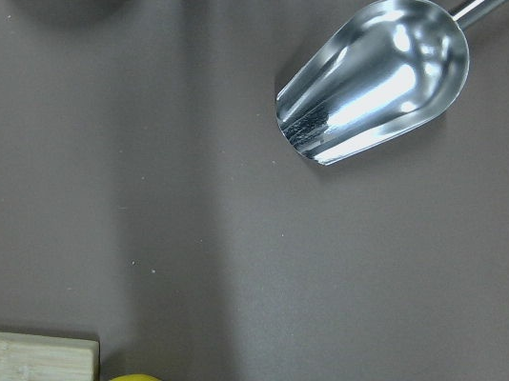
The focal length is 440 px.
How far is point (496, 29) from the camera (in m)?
0.36
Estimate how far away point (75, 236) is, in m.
0.40
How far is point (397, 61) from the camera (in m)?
0.35
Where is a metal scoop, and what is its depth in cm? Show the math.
Position in the image: (370, 81)
Edge pixels: (378, 1), (436, 117)
Size in the image = √((436 − 378)² + (117 − 1)²) = 130 px
Real size ≈ 9.7 cm
Depth = focal length × real size ÷ size in the image = 440 × 9.7 ÷ 130 = 32.8 cm
